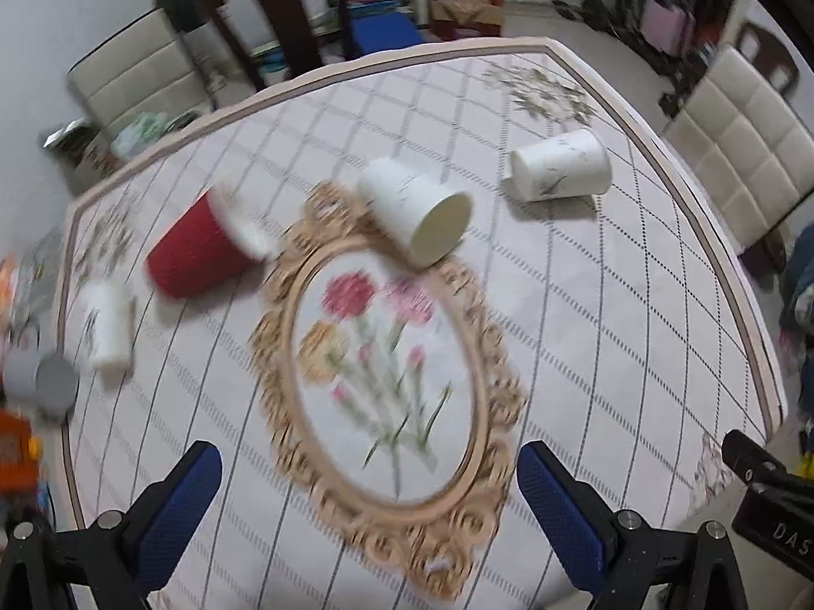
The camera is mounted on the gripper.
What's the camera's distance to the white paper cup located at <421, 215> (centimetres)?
I'd say 26.6 centimetres.

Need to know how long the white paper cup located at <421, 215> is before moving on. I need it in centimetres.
Looks like 10.1 centimetres.

